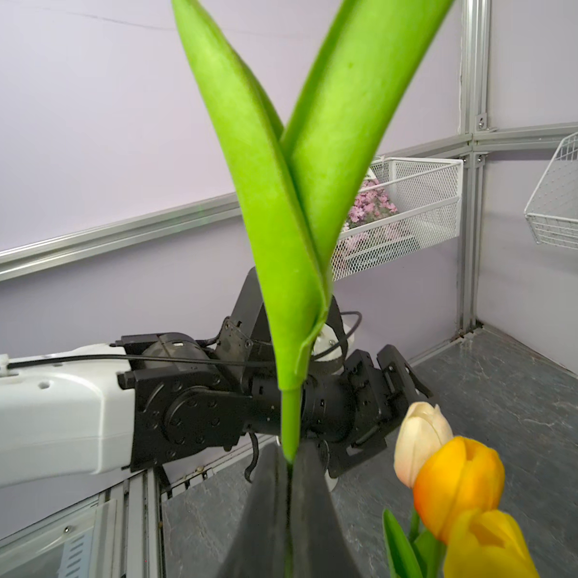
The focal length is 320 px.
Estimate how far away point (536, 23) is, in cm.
48.8
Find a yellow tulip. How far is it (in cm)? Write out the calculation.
Location: (460, 478)
Opposite edges: (418, 514), (498, 455)
Apparent size = √((498 − 418)² + (514 − 455)²) = 99 px
Actual size ≈ 4.3 cm
Distance = focal length × actual size / apparent size = 320 × 4.3 / 99 = 13.9 cm
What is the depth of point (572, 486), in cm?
42.0
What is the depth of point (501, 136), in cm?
55.0
